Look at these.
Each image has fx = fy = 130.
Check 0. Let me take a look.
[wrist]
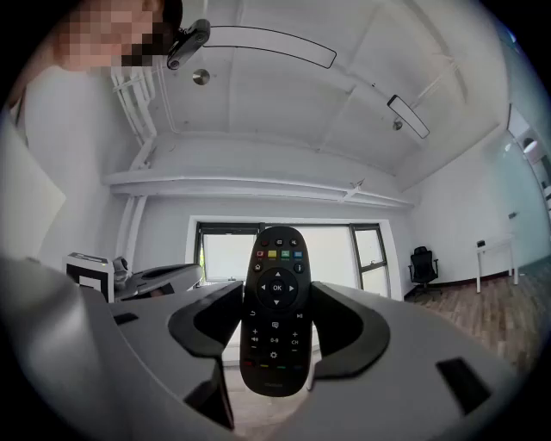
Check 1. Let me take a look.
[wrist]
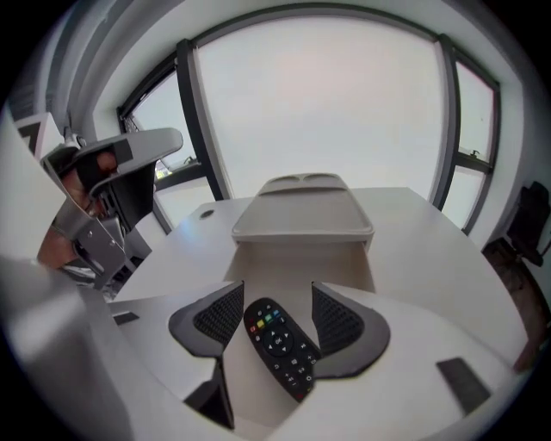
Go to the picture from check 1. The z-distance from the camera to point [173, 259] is 0.3 m.
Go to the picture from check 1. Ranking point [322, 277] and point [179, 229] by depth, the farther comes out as point [179, 229].
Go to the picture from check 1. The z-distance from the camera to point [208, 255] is 0.3 m.
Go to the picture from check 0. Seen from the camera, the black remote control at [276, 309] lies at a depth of 0.1 m.
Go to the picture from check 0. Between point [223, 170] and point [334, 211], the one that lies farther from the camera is point [334, 211].
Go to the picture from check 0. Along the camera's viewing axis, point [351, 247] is 2.2 m out.
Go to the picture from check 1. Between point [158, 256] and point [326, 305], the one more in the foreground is point [326, 305].
